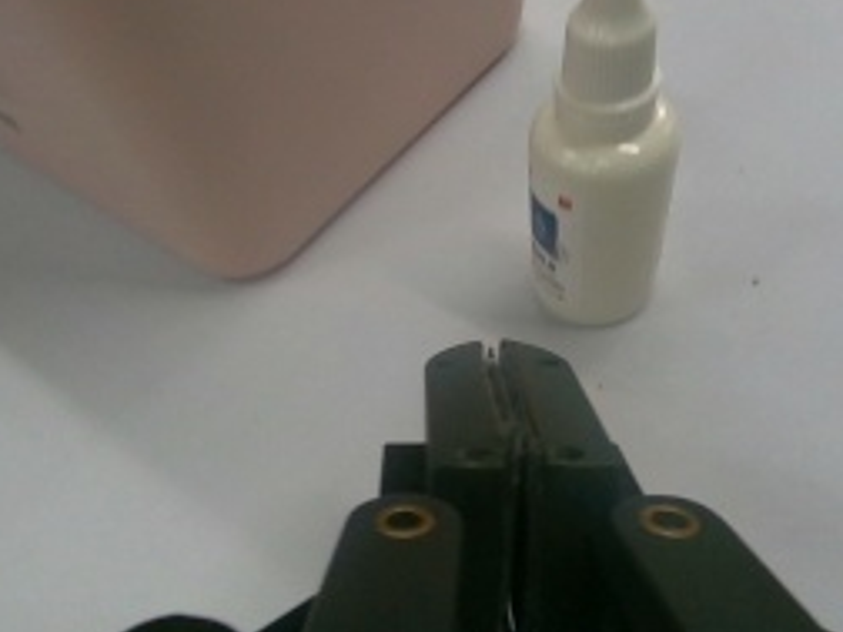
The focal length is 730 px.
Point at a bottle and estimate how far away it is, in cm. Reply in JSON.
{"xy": [600, 178], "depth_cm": 14.4}
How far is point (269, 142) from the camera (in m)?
0.18
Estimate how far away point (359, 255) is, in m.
0.21
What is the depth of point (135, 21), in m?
0.14
